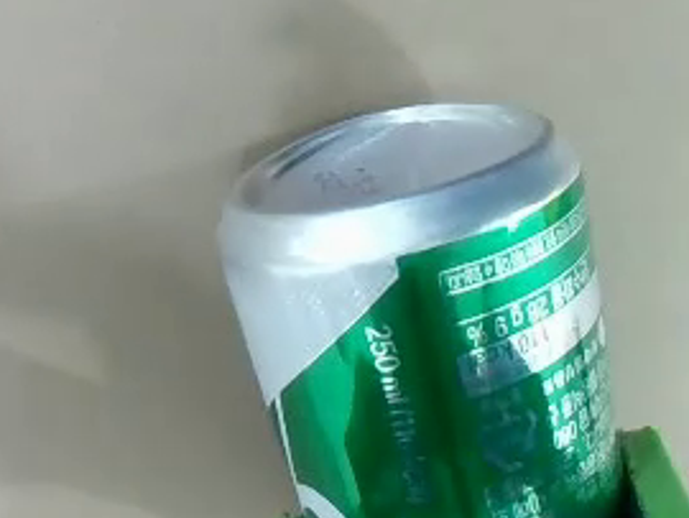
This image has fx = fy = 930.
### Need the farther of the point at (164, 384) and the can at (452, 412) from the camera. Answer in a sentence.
Of the pair the point at (164, 384) and the can at (452, 412), the one farther out is the point at (164, 384).

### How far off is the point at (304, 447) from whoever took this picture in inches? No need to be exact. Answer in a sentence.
The point at (304, 447) appears at a camera distance of 5 inches.

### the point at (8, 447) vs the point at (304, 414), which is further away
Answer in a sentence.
Given the point at (8, 447) and the point at (304, 414), the farther one from the lens is the point at (8, 447).

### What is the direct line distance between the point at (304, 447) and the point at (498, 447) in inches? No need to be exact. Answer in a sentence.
The vector from the point at (304, 447) to the point at (498, 447) has a length of 1 inch.

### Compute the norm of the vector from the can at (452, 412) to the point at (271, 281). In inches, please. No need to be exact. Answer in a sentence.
Measured in 3D, the distance from the can at (452, 412) to the point at (271, 281) is 1 inch.

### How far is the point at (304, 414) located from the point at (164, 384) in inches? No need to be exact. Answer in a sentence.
As the crow flies, the point at (304, 414) to the point at (164, 384) is 2 inches.

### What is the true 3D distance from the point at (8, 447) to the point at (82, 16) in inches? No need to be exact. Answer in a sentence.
The straight-line distance between the point at (8, 447) and the point at (82, 16) is 3 inches.

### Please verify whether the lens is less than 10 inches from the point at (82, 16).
yep

